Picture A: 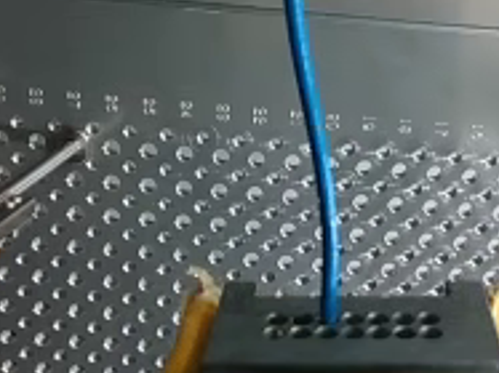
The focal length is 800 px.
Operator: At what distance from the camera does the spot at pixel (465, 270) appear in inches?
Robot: 17.9 inches
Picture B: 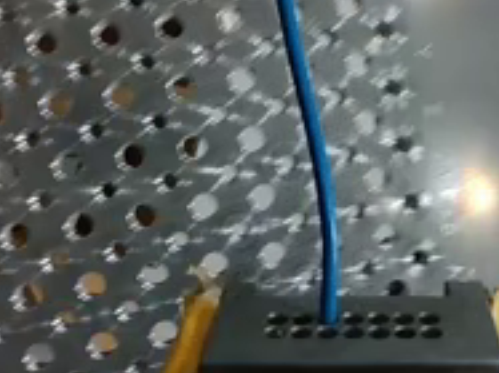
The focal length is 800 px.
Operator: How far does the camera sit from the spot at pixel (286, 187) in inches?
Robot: 10.7 inches
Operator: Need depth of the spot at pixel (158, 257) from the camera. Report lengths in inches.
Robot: 10.6 inches
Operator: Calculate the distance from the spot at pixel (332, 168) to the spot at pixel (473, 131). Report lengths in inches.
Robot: 2.0 inches
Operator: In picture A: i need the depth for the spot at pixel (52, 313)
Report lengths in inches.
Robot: 19.2 inches
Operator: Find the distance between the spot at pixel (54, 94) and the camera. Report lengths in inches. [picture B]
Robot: 10.5 inches
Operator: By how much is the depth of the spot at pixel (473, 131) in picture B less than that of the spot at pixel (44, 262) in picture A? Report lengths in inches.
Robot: 8.0 inches
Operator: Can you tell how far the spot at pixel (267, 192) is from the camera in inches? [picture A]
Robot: 17.8 inches
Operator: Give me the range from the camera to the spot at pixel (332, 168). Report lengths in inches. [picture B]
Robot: 10.7 inches
